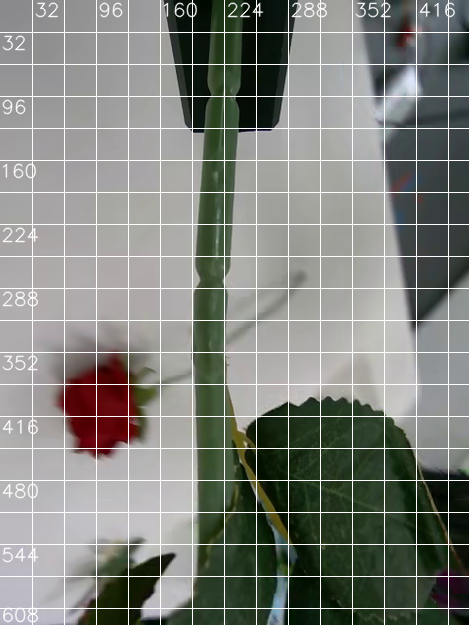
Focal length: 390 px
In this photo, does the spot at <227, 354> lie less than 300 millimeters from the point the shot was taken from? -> nope
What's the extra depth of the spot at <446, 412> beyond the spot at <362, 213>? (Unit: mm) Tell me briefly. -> That's about 1770 millimeters.
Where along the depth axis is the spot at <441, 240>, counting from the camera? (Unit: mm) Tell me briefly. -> I'd estimate 2284 millimeters.
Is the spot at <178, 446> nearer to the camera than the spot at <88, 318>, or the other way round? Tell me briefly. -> That would be the spot at <88, 318>.
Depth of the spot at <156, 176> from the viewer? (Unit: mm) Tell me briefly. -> 301 millimeters.
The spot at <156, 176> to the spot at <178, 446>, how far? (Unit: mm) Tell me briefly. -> ~338 millimeters
